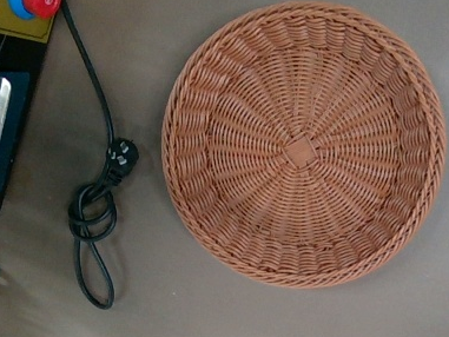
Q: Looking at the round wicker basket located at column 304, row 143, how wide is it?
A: 0.290 meters
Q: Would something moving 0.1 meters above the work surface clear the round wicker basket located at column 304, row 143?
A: yes
